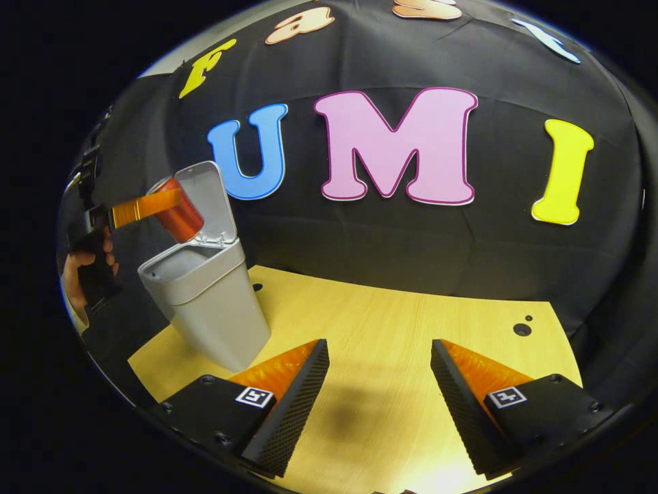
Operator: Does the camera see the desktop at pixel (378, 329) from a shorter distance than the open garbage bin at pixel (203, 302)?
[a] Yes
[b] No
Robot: b
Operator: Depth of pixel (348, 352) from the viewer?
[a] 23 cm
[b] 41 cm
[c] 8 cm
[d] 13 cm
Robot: b
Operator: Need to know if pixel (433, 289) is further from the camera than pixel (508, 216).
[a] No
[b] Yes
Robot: b
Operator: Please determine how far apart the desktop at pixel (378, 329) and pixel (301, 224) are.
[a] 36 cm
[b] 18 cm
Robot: a
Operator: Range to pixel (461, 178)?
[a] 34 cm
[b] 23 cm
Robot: a
